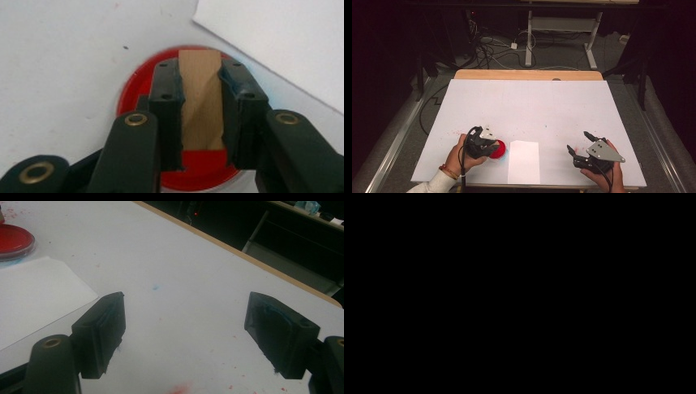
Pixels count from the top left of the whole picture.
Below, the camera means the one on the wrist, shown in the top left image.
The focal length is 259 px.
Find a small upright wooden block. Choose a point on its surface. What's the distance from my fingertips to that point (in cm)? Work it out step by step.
Where the fingertips would meet: pixel (195, 86), depth ≈ 10.8 cm
Small upright wooden block: pixel (203, 116), depth ≈ 10.0 cm
Forward = object depth - fingertip depth = 10.0 - 10.8 = -0.8 cm
Right of the fingertips ≈ 0.2 cm
Down from the fingertips ≈ 1.2 cm
Straight-line distance = sqrt(forward^2 + right^2 + down^2) = sqrt((-0.8)^2 + 0.2^2 + 1.2^2) = 1.5 cm
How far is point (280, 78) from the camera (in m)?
0.151
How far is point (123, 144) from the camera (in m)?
0.067
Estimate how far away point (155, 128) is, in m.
0.074
